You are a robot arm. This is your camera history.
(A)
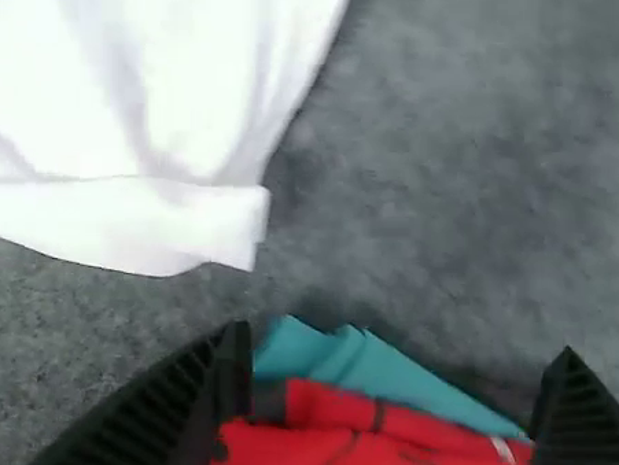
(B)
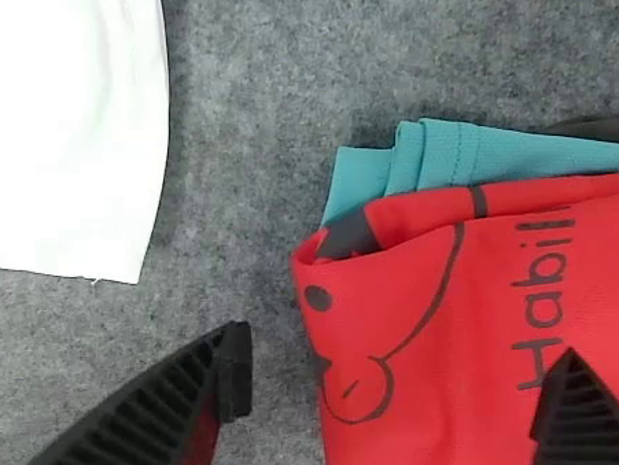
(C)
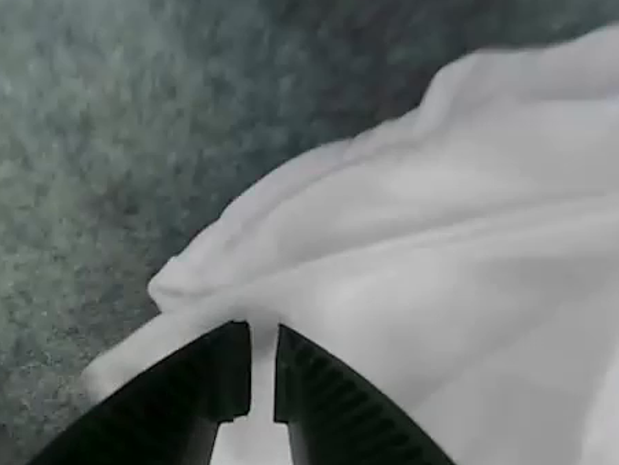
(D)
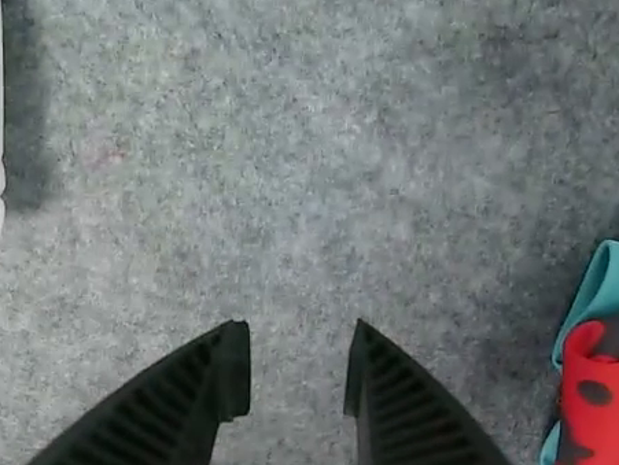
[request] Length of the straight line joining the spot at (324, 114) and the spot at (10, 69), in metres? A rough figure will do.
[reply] 0.11
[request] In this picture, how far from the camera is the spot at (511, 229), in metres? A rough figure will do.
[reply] 0.24
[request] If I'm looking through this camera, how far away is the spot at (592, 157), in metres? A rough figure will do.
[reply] 0.23
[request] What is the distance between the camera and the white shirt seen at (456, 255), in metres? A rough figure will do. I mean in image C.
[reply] 0.14
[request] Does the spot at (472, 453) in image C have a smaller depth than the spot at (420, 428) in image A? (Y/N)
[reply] Y
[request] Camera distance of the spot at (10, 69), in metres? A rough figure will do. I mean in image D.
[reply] 0.21
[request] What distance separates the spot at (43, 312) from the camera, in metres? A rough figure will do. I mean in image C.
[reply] 0.15
